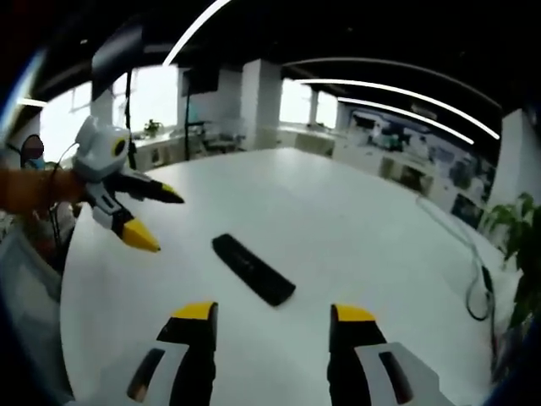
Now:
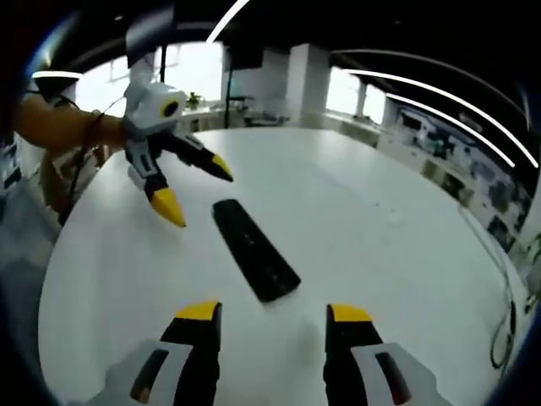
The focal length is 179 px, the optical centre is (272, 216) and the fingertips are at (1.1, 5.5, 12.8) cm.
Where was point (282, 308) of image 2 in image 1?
[285, 309]
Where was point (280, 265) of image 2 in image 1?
[275, 277]
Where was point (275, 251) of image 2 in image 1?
[269, 269]
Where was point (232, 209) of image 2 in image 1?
[227, 242]
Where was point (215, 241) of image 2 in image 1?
[212, 263]
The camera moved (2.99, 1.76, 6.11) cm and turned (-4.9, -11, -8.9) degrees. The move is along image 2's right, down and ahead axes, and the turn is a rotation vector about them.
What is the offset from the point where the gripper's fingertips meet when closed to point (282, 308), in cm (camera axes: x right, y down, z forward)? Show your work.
Same point in image 1: (285, 309)
Lens distortion: small
With the camera's turn undone = (285, 309) rotated by (4.9, 11, 8.9) degrees = (306, 296)
Parallax in x = 306 - 282 = 24 px
Pixels from centre = 306 - 272 = 34 px
Depth = (focal length × move right - pixels from centre × move ahead) / parallax = (179 × 2.99 - 34 × 6.11) / 24 = (535.21 - 207.74) / 24 = 327.47 / 24 = 13.6 cm
Right of the camera ≈ 0.9 cm
Down from the camera ≈ 7.7 cm
From the fingertips = (right, down, depth) - fingertips = (0.9, 7.7, 13.6) - (1.1, 5.5, 12.8) = (-0.2, 2.2, 0.8) cm
Between the fingers? no
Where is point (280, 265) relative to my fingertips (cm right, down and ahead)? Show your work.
Same point in image 1: (275, 277)
Lens distortion: small
With the camera's turn undone = (275, 277) rotated by (4.9, 11, 8.9) degrees = (301, 264)
Parallax in x = 301 - 280 = 21 px
Pixels from centre = 301 - 272 = 29 px
Depth = (focal length × move right - pixels from centre × move ahead) / parallax = (179 × 2.99 - 29 × 6.11) / 21 = (535.21 - 177.19) / 21 = 358.02 / 21 = 17.0 cm
Right of the camera ≈ 0.8 cm
Down from the camera ≈ 4.8 cm
From the fingertips = (right, down, depth) - fingertips = (0.8, 4.8, 17.0) - (1.1, 5.5, 12.8) = (-0.3, -0.7, 4.2) cm
Between the fingers? no
